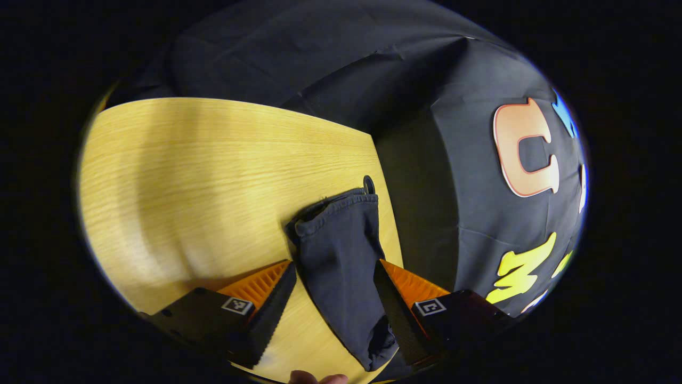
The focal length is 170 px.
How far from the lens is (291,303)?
124mm

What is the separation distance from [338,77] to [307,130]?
1.025 ft

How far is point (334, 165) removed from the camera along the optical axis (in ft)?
0.820

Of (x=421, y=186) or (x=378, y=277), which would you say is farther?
(x=421, y=186)

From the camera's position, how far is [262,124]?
146 mm

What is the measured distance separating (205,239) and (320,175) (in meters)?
0.158

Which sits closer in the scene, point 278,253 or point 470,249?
point 278,253

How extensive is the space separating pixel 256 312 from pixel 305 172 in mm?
163

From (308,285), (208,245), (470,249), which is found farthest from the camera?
(470,249)

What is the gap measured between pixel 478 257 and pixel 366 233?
1.264ft

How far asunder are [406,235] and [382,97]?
17.64 inches

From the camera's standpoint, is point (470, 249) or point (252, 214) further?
point (470, 249)

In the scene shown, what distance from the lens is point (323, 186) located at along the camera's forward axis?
21.3 cm

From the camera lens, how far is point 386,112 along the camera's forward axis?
0.402 meters

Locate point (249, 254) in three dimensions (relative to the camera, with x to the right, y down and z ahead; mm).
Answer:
(-69, 50, 110)

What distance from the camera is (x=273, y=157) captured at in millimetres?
152

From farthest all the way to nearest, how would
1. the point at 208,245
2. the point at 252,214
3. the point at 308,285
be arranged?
the point at 308,285 > the point at 252,214 > the point at 208,245

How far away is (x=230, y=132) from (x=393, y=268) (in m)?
0.186

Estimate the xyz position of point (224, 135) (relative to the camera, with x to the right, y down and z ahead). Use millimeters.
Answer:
(-95, -56, 108)

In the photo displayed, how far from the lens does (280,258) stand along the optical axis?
13.3 centimetres

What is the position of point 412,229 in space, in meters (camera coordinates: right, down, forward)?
(0.203, 0.108, 0.444)

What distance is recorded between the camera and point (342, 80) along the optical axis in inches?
14.85

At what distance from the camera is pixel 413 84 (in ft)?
1.056
